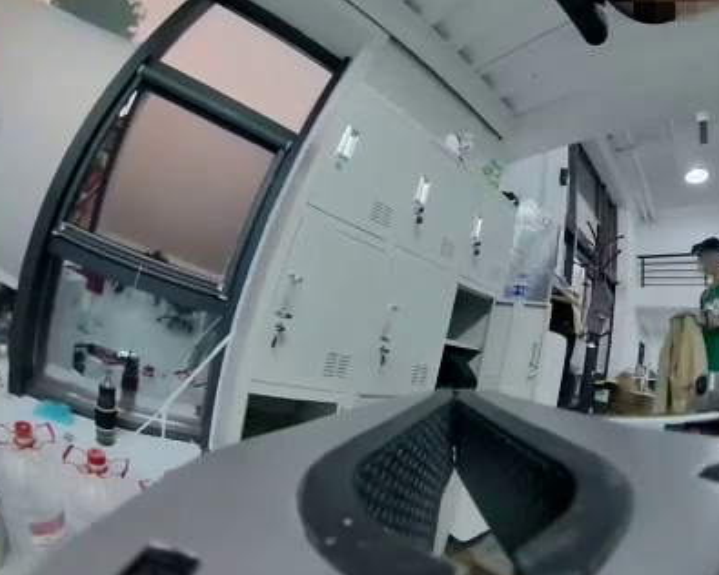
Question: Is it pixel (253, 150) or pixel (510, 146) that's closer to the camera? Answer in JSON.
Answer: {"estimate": "pixel (253, 150)"}

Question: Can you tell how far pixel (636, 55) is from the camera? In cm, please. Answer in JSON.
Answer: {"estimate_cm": 68}

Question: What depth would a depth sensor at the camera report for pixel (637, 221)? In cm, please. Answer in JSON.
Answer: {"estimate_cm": 397}

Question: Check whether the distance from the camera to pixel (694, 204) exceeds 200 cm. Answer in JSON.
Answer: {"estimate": true}

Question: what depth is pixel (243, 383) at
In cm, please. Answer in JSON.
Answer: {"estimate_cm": 65}

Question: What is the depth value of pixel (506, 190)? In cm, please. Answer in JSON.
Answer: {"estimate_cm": 177}

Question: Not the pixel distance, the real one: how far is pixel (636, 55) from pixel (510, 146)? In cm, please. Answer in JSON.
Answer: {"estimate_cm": 107}

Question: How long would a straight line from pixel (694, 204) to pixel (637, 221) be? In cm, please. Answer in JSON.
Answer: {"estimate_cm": 140}

